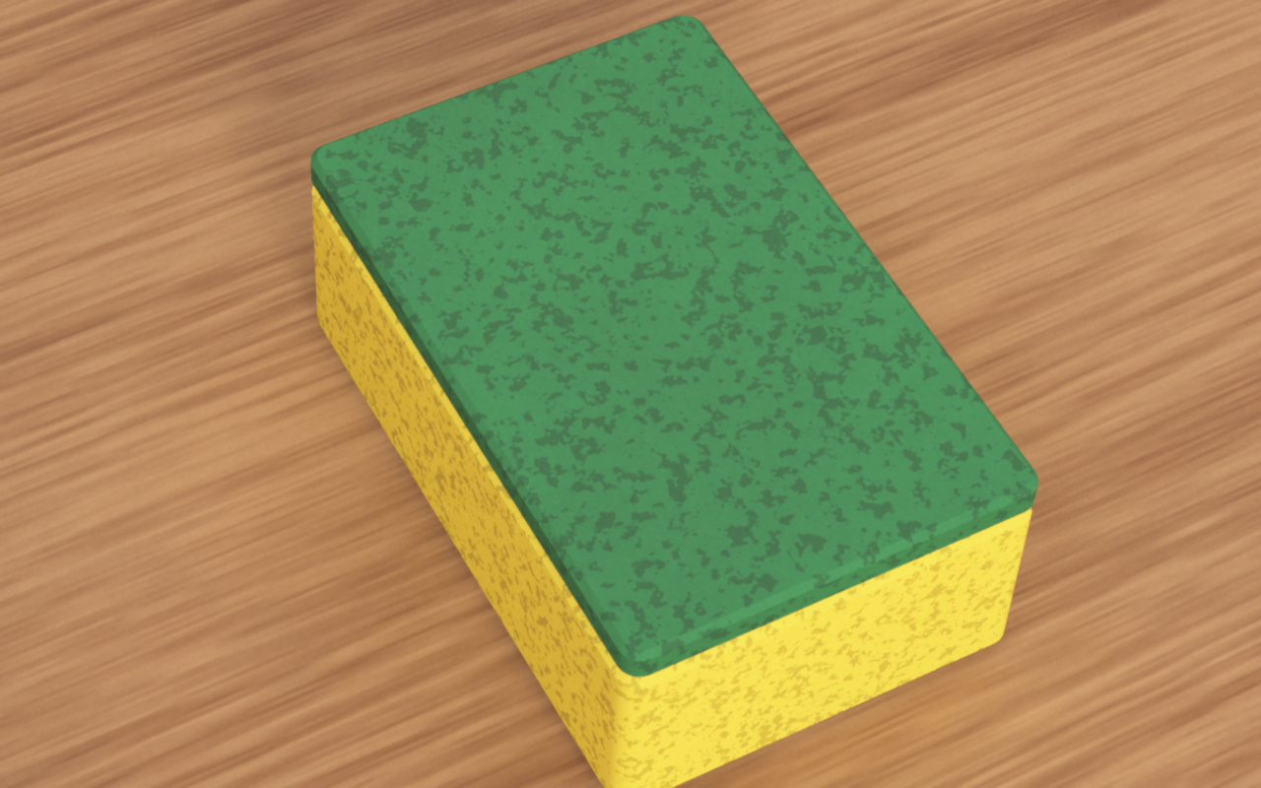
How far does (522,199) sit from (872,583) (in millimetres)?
80

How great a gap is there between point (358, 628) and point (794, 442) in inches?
2.90

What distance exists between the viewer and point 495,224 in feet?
1.66

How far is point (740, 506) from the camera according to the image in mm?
477

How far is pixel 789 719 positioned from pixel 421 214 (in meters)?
0.09

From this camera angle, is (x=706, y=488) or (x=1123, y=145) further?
(x=1123, y=145)

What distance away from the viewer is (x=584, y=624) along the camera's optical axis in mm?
473

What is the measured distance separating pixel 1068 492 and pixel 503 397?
0.10m

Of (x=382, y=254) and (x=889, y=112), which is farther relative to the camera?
(x=889, y=112)

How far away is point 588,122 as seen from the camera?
1.702ft

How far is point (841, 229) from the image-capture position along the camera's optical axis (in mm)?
508

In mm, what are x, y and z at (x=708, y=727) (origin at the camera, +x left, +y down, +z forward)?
(-11, 47, 485)

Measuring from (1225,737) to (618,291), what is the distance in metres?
0.11

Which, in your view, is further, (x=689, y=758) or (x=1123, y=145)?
(x=1123, y=145)

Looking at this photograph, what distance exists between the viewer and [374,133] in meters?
0.52

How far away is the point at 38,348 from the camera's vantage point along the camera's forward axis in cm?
53.9

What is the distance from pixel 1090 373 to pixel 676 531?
3.93 inches

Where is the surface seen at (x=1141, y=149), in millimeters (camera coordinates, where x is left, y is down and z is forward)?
(-85, -41, 575)

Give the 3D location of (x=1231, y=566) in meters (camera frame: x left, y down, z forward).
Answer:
(-0.091, 0.026, 0.524)

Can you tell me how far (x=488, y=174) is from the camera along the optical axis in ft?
1.68

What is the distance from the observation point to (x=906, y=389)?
19.31 inches
